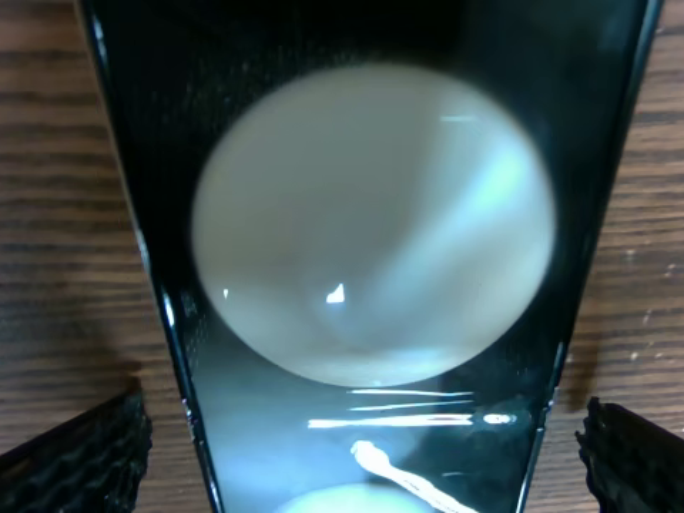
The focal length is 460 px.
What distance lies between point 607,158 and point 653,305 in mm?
35

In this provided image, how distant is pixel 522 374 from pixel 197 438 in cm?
6.8

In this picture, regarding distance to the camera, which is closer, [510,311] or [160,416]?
[510,311]

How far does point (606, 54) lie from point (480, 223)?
2.9cm

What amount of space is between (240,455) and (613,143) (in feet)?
0.303

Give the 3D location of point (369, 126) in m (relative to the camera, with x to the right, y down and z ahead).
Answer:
(0.004, -0.018, 0.065)

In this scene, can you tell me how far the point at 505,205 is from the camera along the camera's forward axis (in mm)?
70

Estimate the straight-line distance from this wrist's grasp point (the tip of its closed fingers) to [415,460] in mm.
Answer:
16

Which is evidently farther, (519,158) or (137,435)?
(137,435)

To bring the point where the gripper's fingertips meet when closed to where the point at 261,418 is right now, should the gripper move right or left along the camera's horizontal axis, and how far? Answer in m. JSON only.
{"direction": "left", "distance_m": 0.021}

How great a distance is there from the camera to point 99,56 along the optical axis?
64mm

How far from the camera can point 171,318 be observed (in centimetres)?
8.4

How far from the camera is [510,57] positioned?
0.062 metres

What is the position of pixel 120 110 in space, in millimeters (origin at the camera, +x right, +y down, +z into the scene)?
(-31, -21, 67)

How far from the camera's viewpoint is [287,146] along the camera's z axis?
2.62 inches

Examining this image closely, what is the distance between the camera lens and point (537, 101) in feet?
0.211

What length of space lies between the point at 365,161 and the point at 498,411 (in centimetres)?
6.0

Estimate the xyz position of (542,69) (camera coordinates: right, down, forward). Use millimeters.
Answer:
(28, -26, 63)

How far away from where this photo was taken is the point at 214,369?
0.088m

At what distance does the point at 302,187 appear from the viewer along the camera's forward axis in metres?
0.069

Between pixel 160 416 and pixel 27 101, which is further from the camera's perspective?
pixel 160 416

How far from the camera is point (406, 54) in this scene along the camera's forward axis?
0.061 m

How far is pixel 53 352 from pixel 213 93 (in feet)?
0.205

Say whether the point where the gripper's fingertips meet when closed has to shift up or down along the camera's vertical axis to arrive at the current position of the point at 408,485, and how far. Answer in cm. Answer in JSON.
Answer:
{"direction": "down", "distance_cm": 1.8}

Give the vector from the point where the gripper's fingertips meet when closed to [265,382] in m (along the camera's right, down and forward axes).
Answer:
(-0.019, -0.010, -0.006)
